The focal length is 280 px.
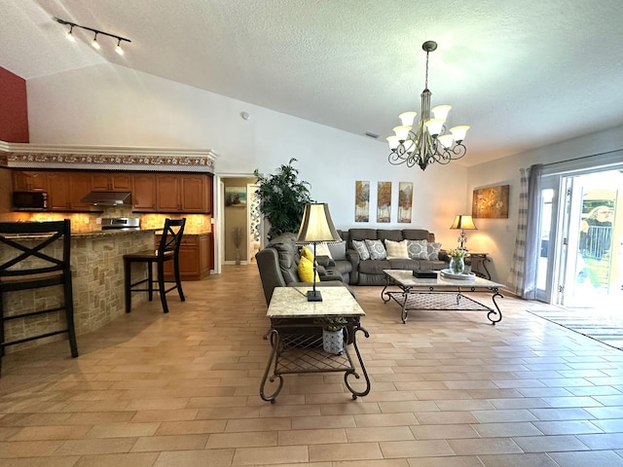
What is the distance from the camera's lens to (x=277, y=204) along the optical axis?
5488mm

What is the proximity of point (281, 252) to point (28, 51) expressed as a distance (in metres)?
6.23

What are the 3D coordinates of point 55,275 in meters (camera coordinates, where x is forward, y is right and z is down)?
(2.47, -2.29, 0.38)

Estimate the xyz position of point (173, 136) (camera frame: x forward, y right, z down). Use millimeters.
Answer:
(5824, -2911, -2047)

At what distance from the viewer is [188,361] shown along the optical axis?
7.90 ft

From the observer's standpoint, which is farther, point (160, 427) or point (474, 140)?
point (474, 140)

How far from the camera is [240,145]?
19.4 feet

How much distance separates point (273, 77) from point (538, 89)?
11.2 ft

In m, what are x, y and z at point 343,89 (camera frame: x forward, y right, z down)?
(4.05, 0.46, -2.11)

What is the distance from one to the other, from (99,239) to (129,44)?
3.57 m

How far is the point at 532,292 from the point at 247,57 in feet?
18.5

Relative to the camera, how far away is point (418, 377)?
7.23ft

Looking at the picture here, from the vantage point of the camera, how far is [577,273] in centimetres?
413

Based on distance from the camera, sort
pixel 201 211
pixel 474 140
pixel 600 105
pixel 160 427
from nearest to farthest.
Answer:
pixel 160 427 → pixel 600 105 → pixel 474 140 → pixel 201 211

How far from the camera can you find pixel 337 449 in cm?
150

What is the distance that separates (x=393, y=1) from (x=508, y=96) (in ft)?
6.18

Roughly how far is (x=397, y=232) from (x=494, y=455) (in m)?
4.58

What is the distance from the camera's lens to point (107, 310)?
324 centimetres

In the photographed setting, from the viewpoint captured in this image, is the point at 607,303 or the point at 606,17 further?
the point at 607,303

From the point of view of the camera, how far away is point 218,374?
2215 mm

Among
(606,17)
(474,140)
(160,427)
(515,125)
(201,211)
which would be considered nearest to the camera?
(160,427)

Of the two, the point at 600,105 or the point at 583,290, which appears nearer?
the point at 600,105

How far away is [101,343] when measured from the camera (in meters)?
2.71
